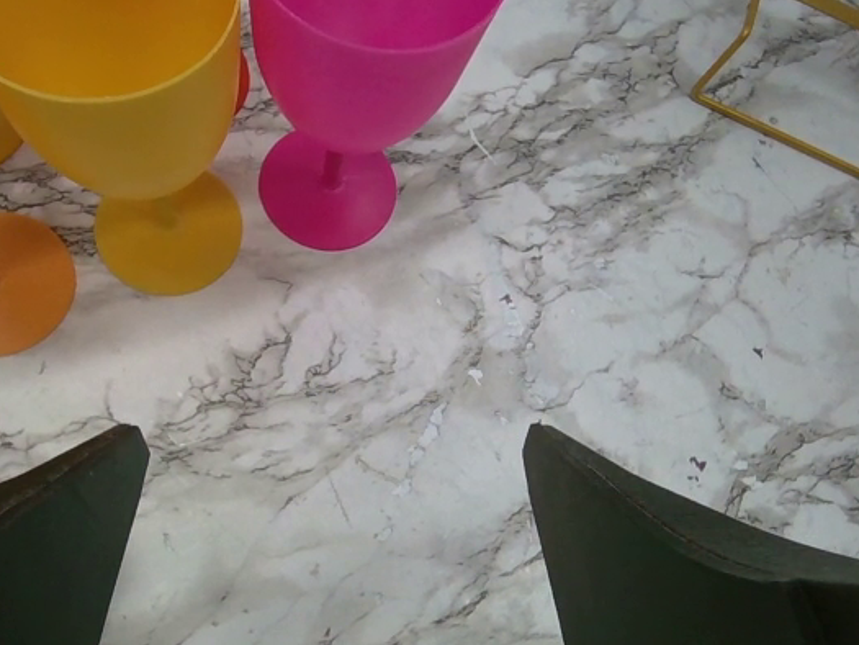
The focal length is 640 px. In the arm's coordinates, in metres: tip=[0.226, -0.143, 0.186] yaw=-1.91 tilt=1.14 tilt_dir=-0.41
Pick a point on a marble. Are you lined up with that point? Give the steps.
Marble: pixel (329, 436)
Where the gripper would land if lowered straight down: (297, 486)
Error right in the picture: about 0.016 m
Error up in the picture: about 0.025 m
Picture right, in the arm's axes = (cos(yaw), sin(yaw)) = (cos(-1.91), sin(-1.91)) = (-0.333, -0.943)
Picture up, in the arm's axes = (-sin(yaw), cos(yaw)) = (0.943, -0.333)
Move = error right * picture right + error up * picture up = 0.016 * (-0.333, -0.943) + 0.025 * (0.943, -0.333) = (0.018, -0.023) m
Goal = tip + move = (0.226, -0.143) + (0.018, -0.023) = (0.244, -0.166) m
Distance to move = sqrt(0.018^2 + (-0.023)^2) = 0.029 m
Lined up (within 0.02 m)? 0.029 >= 0.02, so no
